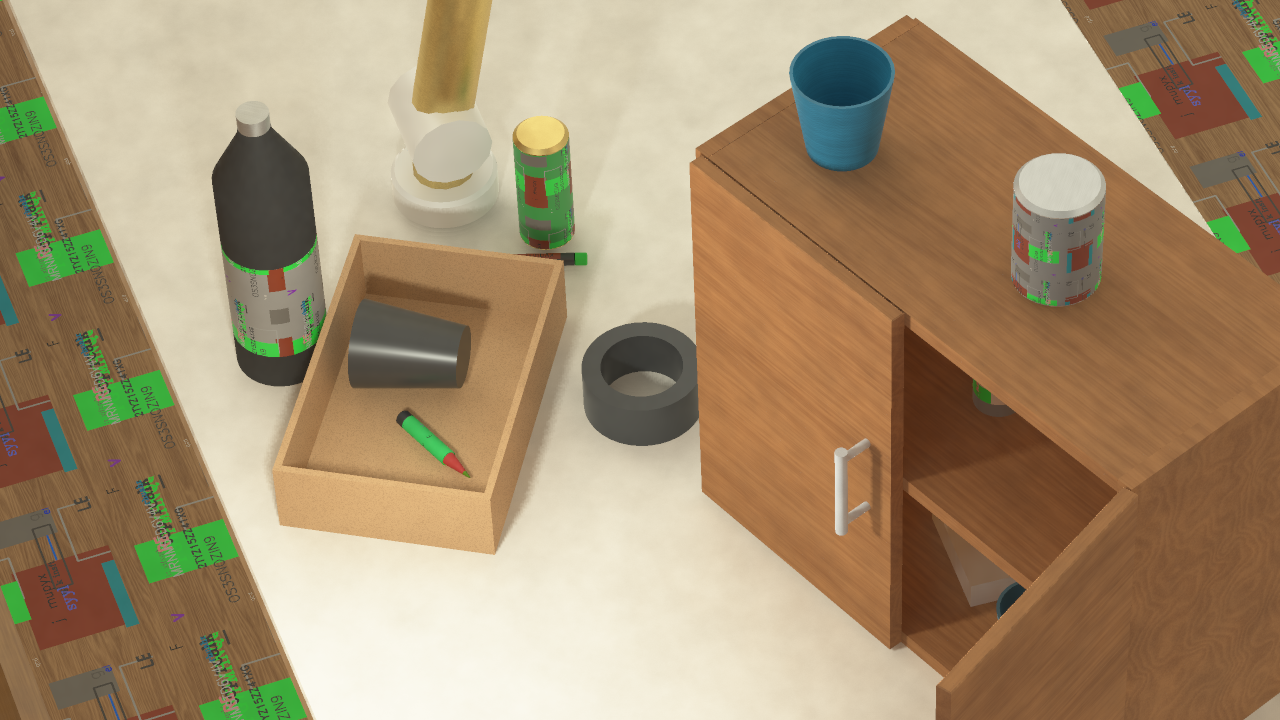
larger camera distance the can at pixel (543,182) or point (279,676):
point (279,676)
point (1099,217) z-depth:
3.81 m
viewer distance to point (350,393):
4.40 m
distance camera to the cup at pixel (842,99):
4.00 m
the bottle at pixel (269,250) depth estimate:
4.28 m
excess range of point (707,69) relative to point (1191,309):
0.82 m
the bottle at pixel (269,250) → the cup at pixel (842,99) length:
0.59 m
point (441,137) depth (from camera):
4.46 m
